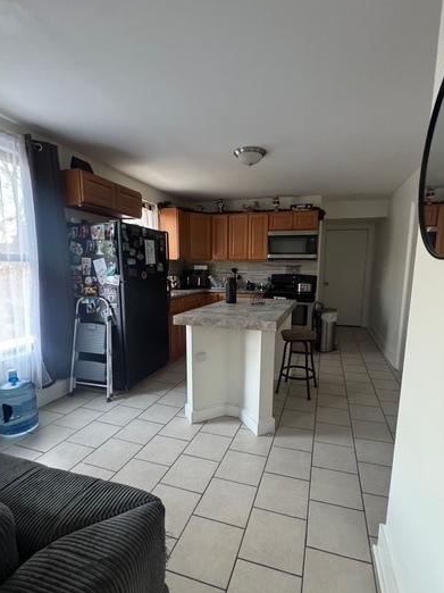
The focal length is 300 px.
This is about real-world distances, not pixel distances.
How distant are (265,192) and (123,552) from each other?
4.84 m

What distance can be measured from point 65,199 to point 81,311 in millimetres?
1066

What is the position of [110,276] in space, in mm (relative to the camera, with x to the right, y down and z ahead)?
(-1056, -178, 2974)

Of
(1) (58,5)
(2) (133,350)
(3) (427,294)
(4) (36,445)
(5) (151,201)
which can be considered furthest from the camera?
(5) (151,201)

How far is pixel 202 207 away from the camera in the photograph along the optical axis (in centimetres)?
567

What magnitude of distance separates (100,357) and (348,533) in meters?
2.54

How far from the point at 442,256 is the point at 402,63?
58.1 inches

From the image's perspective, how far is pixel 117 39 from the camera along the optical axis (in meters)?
1.63

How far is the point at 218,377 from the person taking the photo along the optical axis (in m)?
2.55

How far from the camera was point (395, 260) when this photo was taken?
165 inches

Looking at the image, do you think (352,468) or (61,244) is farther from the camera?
(61,244)

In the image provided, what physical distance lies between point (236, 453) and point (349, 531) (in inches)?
32.6

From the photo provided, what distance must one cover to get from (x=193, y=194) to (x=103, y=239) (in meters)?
2.49

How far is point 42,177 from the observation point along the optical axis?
8.93ft

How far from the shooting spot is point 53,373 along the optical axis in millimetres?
2869

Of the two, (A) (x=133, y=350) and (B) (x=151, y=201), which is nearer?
(A) (x=133, y=350)

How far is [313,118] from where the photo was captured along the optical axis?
2.41m

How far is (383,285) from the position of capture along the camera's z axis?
4.85 metres

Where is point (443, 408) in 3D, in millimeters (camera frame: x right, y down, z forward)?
(639, 323, 816)

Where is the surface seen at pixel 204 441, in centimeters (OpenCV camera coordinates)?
(-12, 108, 219)

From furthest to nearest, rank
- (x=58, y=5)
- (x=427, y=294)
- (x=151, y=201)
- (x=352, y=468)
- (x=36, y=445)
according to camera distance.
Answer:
(x=151, y=201)
(x=36, y=445)
(x=352, y=468)
(x=58, y=5)
(x=427, y=294)

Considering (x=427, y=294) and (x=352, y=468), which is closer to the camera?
(x=427, y=294)

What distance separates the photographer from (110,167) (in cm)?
368
